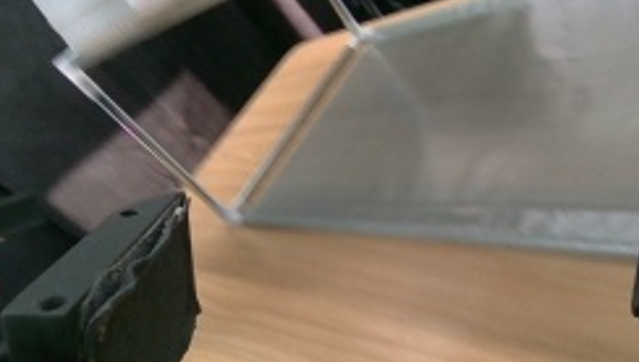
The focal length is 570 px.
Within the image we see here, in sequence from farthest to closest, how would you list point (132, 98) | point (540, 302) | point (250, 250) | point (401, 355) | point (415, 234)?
1. point (132, 98)
2. point (250, 250)
3. point (415, 234)
4. point (401, 355)
5. point (540, 302)

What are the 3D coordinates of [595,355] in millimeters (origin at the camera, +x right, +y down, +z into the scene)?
(121, 76, 237)

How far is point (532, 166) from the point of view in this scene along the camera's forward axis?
0.336 meters

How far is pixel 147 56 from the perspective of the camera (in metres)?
1.471

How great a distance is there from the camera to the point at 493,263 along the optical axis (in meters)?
0.308

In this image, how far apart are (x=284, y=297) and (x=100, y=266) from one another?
34.6 centimetres

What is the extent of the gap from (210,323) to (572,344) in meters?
0.290

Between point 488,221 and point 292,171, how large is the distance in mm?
241

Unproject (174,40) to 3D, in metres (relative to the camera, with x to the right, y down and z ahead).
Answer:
(-0.372, -0.362, 1.507)

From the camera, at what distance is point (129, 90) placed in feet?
4.757

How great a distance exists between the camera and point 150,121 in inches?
58.29

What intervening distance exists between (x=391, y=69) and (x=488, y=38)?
10.5 centimetres

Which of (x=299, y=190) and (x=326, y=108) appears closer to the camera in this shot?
(x=299, y=190)

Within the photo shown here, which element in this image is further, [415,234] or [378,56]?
[378,56]

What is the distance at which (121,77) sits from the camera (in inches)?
56.62

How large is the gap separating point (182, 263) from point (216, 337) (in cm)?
36.6

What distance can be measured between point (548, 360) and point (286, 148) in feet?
1.209

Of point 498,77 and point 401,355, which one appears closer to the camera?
point 401,355

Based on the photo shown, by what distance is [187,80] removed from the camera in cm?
153.3

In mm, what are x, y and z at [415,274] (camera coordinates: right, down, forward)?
(59, 57, 343)

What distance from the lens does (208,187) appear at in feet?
2.074

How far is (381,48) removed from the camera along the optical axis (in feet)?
1.917

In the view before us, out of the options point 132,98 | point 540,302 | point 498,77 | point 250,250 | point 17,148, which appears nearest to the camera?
point 540,302
